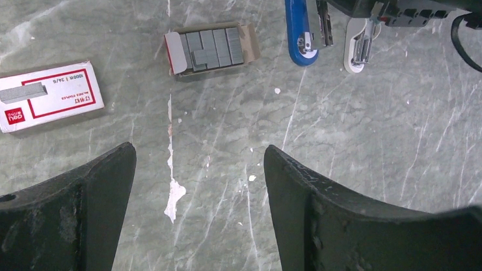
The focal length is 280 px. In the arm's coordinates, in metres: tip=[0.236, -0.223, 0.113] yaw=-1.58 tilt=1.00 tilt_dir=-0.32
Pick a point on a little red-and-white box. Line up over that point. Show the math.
Little red-and-white box: at (37, 98)
Where the gripper would land: (151, 140)
Gap right in the picture ~ -0.085 m
Gap up in the picture ~ 0.032 m
Picture right, in the arm's axes = (cos(yaw), sin(yaw)) = (cos(-1.58), sin(-1.58)) = (-0.009, -1.000)
Picture up, in the arm's axes = (-sin(yaw), cos(yaw)) = (1.000, -0.009)
Move = gap right * picture right + gap up * picture up = -0.085 * (-0.009, -1.000) + 0.032 * (1.000, -0.009) = (0.033, 0.085) m
Target = tip + move = (0.236, -0.223) + (0.033, 0.085) = (0.269, -0.138) m
Distance to move = sqrt(0.033**2 + 0.085**2) = 0.091 m
Lined up before moving (within 0.02 m)? 0.091 >= 0.02, so no
